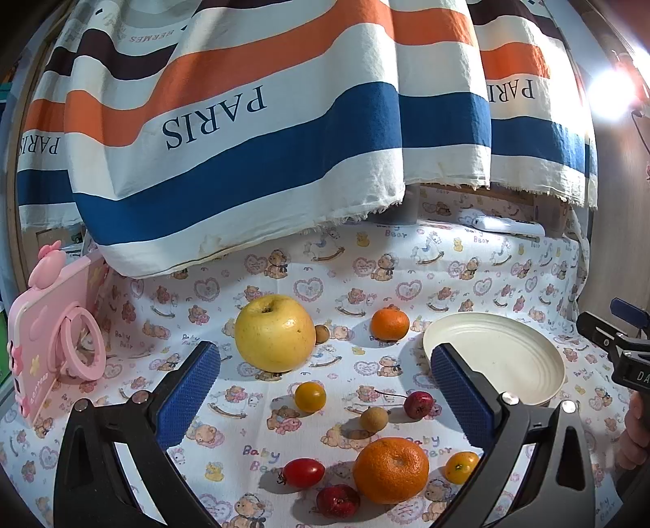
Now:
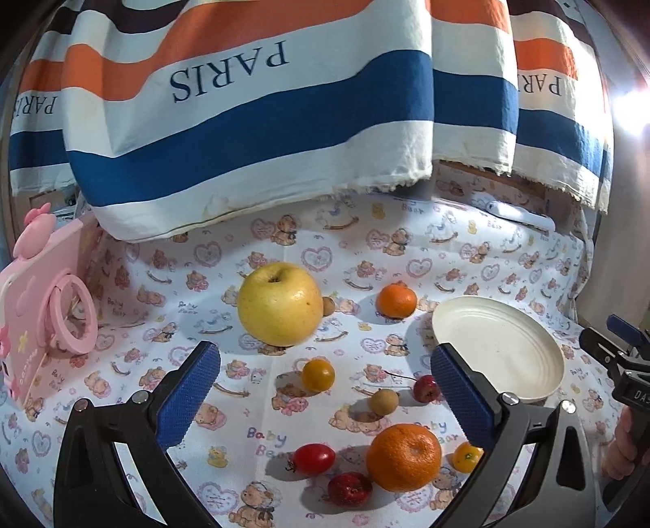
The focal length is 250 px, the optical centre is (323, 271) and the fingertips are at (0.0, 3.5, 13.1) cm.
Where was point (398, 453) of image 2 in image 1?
[381, 464]
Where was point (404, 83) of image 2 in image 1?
[367, 116]
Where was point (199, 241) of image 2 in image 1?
[198, 277]
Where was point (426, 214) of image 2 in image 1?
[410, 237]
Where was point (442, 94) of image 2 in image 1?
[411, 119]
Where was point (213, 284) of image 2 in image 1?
[213, 318]
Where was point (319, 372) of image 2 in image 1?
[311, 394]
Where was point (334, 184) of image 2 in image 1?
[314, 218]
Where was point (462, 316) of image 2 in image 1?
[456, 333]
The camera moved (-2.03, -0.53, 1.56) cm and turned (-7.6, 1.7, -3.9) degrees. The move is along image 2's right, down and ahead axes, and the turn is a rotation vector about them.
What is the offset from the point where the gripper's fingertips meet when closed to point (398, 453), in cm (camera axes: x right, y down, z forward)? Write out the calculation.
Same point in image 1: (381, 464)
Lens distortion: too large to triangulate
Depth: about 11.1 cm
Right of the camera: about 4.3 cm
Down from the camera: about 10.5 cm
Offset = (right, down, depth) - fingertips = (4.3, 10.5, 11.1) - (0.0, 3.5, 13.1) = (4.3, 7.0, -2.0) cm
If I closed now, would that point be between the fingertips? no
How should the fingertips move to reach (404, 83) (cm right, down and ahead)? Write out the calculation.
Same point in image 1: (367, 116)
Lens distortion: too large to triangulate
Depth: about 14.1 cm
Right of the camera: about 6.1 cm
Down from the camera: about -14.2 cm
Offset = (right, down, depth) - fingertips = (6.1, -14.2, 14.1) - (0.0, 3.5, 13.1) = (6.1, -17.7, 1.0) cm
If I closed now, would that point be between the fingertips? no
